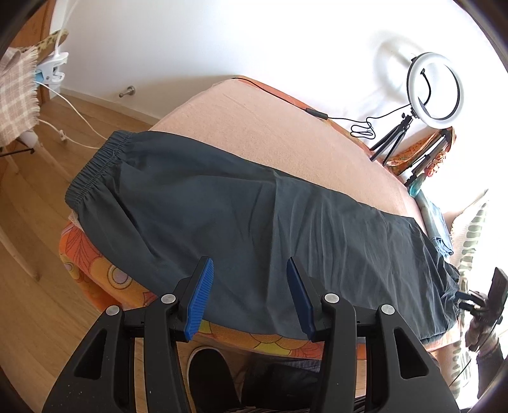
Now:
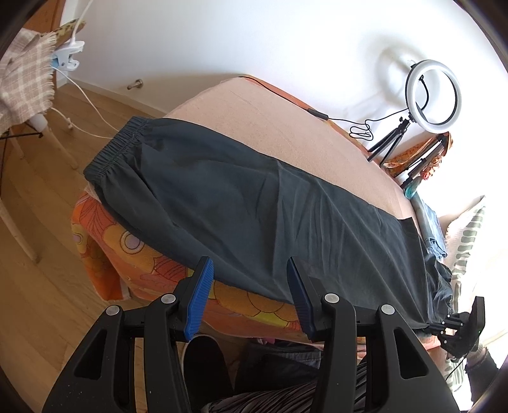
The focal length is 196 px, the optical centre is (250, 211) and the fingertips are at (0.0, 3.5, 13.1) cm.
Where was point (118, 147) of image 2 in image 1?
[98, 168]
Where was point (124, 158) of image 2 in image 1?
[103, 181]
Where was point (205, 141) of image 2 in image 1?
[192, 155]
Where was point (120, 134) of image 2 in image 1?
[100, 153]
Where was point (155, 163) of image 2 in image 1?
[135, 185]
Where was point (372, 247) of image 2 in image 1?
[377, 253]
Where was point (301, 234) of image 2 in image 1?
[299, 252]
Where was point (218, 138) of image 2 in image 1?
[207, 151]
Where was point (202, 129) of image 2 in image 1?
[189, 141]
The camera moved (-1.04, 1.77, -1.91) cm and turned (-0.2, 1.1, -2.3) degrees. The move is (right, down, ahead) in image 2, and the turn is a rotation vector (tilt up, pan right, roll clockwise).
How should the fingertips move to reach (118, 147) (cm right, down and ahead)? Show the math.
Match in image 1: (98, 168)
Lens distortion: too large to triangulate
Estimated depth ≈ 15.7 cm
Right of the camera ≈ -13.3 cm
Down from the camera ≈ -6.4 cm
From the fingertips = (right, down, depth) − fingertips = (-13.3, -6.4, 15.7) − (0.0, 3.5, 13.1) = (-13.3, -9.9, 2.6) cm
If I closed now, would that point be between the fingertips? no
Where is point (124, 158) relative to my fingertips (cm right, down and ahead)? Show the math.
Match in image 1: (103, 181)
Lens distortion: too large to triangulate
Estimated depth ≈ 15.5 cm
Right of the camera ≈ -12.1 cm
Down from the camera ≈ -5.0 cm
From the fingertips = (right, down, depth) − fingertips = (-12.1, -5.0, 15.5) − (0.0, 3.5, 13.1) = (-12.1, -8.5, 2.4) cm
If I closed now, would that point be between the fingertips? no
